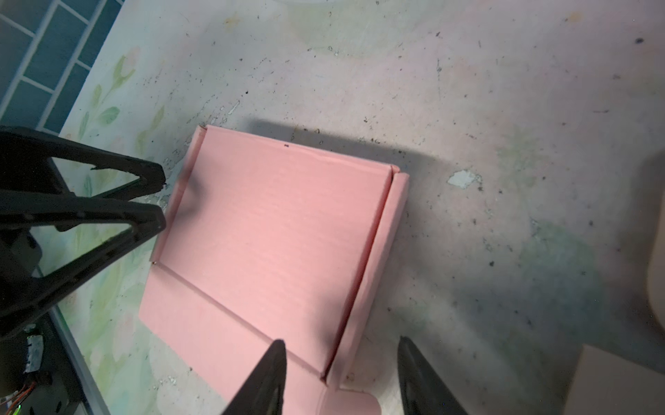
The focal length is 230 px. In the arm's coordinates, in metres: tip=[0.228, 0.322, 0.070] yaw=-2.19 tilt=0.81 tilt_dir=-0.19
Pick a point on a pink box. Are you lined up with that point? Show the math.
Pink box: pixel (275, 239)
Where the gripper would land, going straight down: (349, 341)
Error right in the picture ≈ -0.042 m
Error up in the picture ≈ 0.047 m
Picture right, in the arm's axes = (cos(yaw), sin(yaw)) = (cos(-2.19), sin(-2.19)) = (-0.580, -0.814)
Picture up, in the arm's axes = (-sin(yaw), cos(yaw)) = (0.814, -0.580)
Move = error right × picture right + error up × picture up = -0.042 × (-0.580, -0.814) + 0.047 × (0.814, -0.580) = (0.063, 0.007) m
Target = tip + move = (0.228, 0.322) + (0.063, 0.007) = (0.291, 0.329) m
Distance to move = √(0.063² + 0.007²) = 0.063 m
Lined up (within 0.02 m)? 0.063 ≥ 0.02, so no
